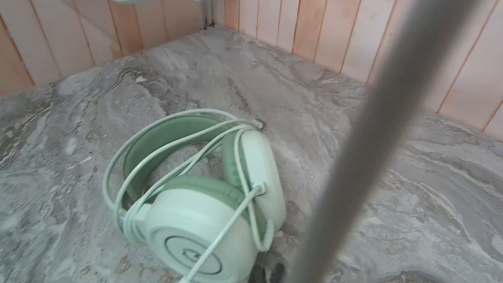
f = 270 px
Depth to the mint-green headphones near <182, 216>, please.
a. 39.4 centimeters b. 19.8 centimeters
b.

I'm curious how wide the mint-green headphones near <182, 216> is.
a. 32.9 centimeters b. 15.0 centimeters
b.

